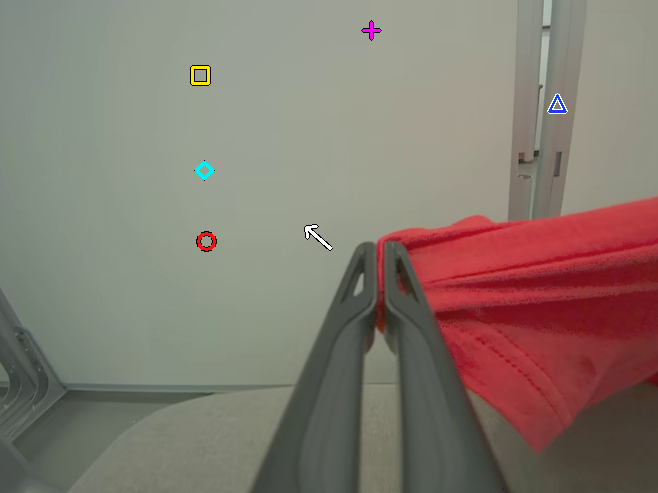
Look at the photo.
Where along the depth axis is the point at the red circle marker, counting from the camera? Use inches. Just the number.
23.5
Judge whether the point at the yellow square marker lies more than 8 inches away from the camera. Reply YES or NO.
YES.
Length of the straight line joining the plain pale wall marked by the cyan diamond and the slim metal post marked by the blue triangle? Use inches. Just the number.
20.0
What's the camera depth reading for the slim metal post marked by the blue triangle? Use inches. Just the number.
15.1
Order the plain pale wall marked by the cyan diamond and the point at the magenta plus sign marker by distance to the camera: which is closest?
point at the magenta plus sign marker
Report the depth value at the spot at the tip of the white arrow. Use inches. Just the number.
21.4
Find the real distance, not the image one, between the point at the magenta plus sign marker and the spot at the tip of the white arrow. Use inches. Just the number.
11.4
